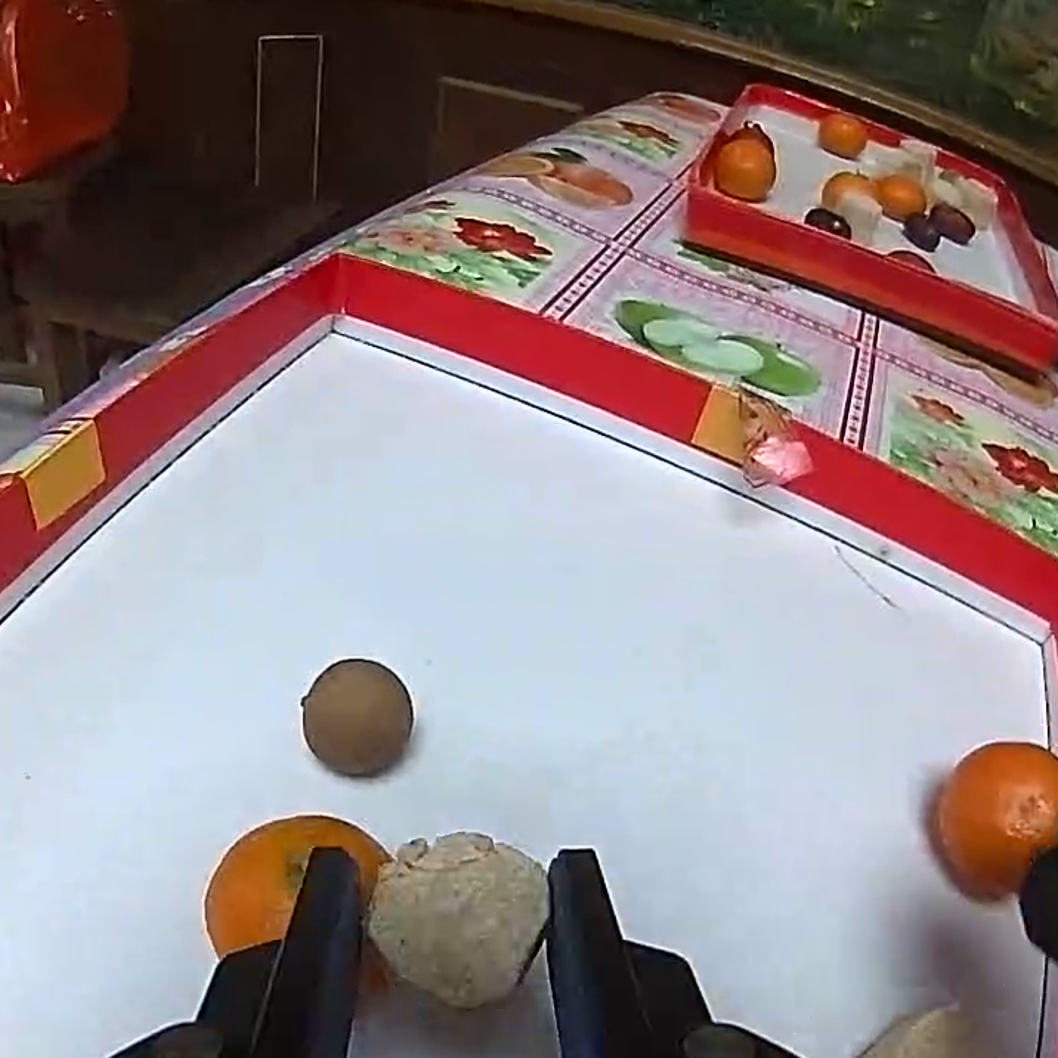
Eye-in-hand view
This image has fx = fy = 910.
Sorting by position in the frame with the lowest in the image listed first, which of the small brown fruit at (x=359, y=710) or the beige chunk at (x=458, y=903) comes first?

The beige chunk.

If y coordinates were measured upward from the bottom edge of the photo, which of the small brown fruit at (x=359, y=710) or the beige chunk would have the smaller y?

The beige chunk.

